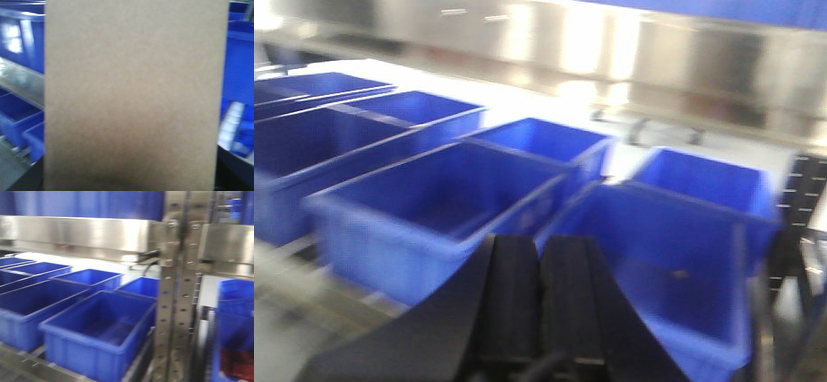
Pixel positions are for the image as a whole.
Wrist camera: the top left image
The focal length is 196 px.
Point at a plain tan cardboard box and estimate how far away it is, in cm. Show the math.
Pixel: (133, 95)
Edges: (44, 95), (220, 95)
Apparent size = 220 - 44 = 176 px
Real size ~ 6.6 cm
Distance from the camera = focal length * real size / apparent size = 196 * 6.6 / 176 = 7.3 cm
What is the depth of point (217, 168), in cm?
8.1
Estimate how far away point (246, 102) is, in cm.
48.6
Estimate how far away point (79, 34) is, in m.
0.071
